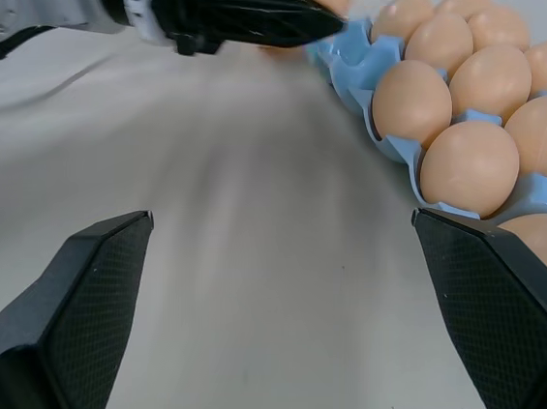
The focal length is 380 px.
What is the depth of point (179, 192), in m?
0.23
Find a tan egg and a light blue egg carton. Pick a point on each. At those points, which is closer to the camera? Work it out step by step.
Tan egg: pixel (470, 166), depth ≈ 16.7 cm
Light blue egg carton: pixel (351, 63), depth ≈ 26.1 cm
Depths: 16.7 < 26.1
Closer: tan egg
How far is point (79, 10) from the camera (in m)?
0.21
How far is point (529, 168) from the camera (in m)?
0.18
